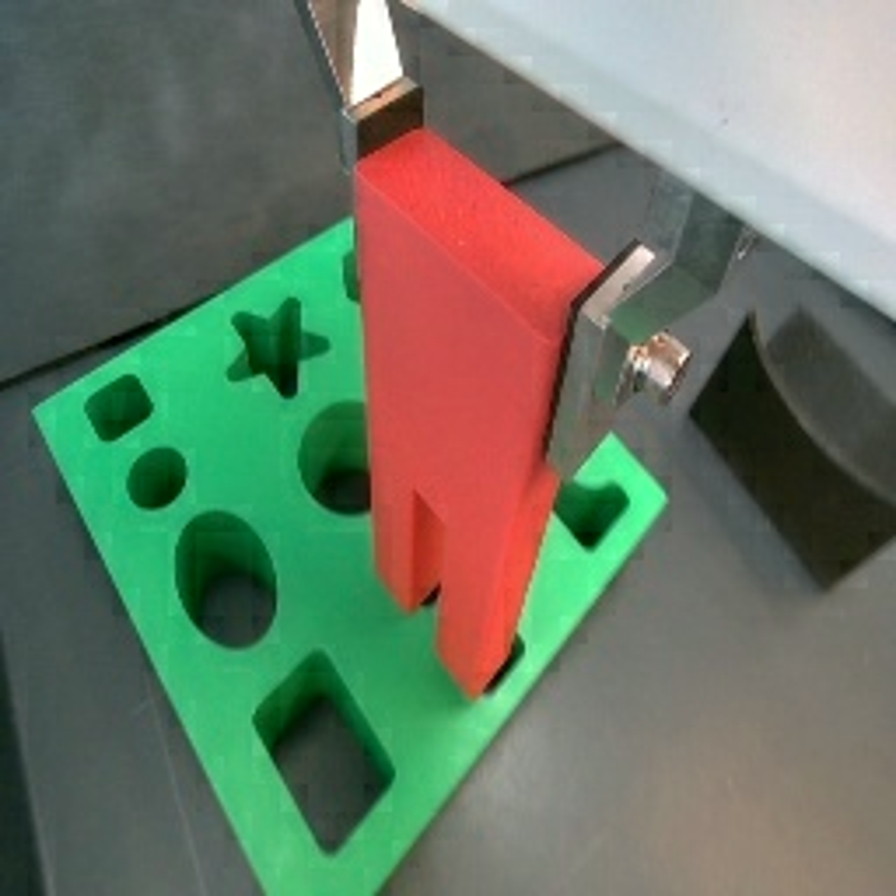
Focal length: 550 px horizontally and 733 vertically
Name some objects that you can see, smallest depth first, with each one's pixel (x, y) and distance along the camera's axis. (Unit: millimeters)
- green shape sorter board: [229, 439], 271 mm
- black curved block: [799, 425], 318 mm

